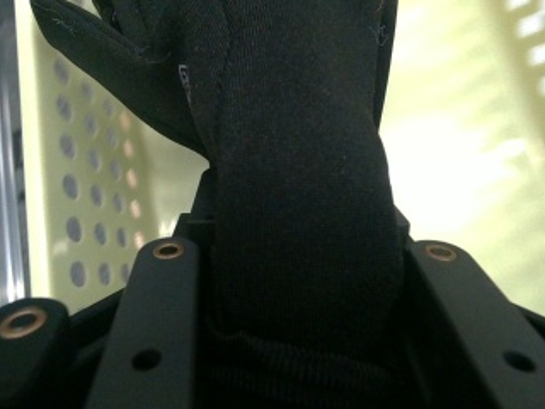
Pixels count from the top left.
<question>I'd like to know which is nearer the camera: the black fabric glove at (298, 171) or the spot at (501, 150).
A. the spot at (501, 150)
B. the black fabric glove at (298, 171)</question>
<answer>B</answer>
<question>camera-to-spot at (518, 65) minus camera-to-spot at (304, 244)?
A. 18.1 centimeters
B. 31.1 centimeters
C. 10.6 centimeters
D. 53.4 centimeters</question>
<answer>C</answer>
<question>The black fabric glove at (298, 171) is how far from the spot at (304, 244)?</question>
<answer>1.4 centimeters.</answer>
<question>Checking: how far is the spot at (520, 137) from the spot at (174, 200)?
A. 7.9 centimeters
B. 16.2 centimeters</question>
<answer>B</answer>
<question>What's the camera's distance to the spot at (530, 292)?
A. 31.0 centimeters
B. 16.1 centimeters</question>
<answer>B</answer>
